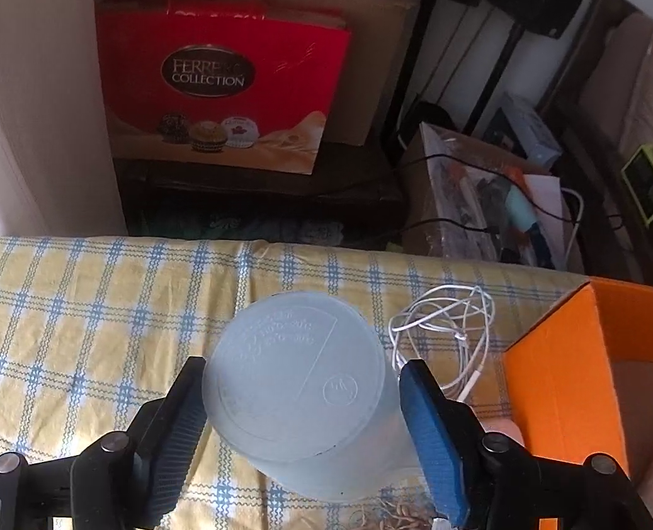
Relative to the camera, point (x=327, y=342) sits at a depth of 106 millimeters.
Looking through the camera, point (x=534, y=318) is about 279 millimeters away.
Point (x=284, y=368) is at a depth of 103 millimeters.
